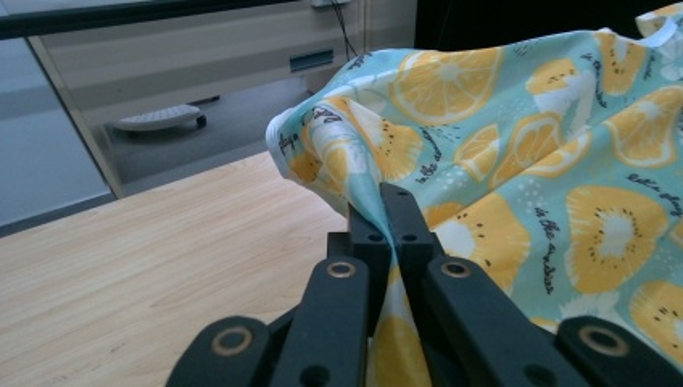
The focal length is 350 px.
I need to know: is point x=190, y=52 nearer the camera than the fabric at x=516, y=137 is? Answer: No
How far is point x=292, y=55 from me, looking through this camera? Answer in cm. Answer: Approximately 143.1 centimeters
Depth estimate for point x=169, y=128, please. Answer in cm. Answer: Approximately 176.0 centimeters
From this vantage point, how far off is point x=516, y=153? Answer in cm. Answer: Approximately 17.7 centimeters
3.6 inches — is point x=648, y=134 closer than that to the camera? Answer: No
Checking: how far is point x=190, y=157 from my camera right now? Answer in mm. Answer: Approximately 1542 millimeters
